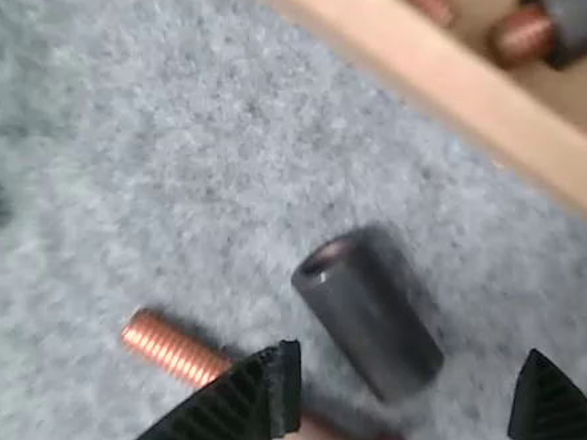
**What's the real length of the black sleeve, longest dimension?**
approx. 3.7 centimeters

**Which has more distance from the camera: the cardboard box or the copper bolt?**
the copper bolt

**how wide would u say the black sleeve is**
approx. 1.8 centimeters

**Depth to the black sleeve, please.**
approx. 12.1 centimeters

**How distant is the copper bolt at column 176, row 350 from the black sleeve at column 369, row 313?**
approx. 4.3 centimeters

